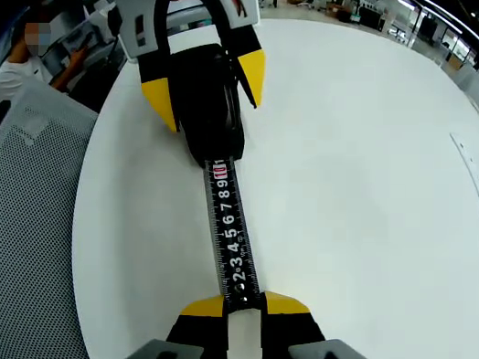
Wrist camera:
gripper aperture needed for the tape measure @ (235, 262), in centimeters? About 2.4 centimeters
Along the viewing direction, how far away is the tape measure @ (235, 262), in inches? About 4.8 inches
